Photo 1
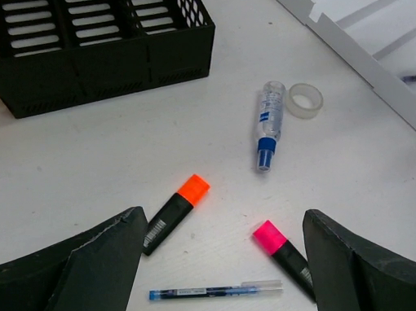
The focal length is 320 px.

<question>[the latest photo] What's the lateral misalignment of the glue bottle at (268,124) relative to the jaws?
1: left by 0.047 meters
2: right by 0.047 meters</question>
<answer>2</answer>
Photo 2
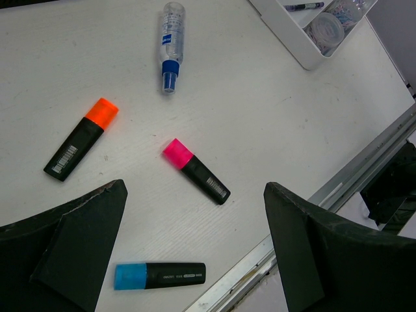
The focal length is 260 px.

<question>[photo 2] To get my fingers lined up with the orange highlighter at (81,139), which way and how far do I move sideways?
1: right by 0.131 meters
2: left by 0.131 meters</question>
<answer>2</answer>
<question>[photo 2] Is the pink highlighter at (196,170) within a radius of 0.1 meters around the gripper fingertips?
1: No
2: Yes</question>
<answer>1</answer>
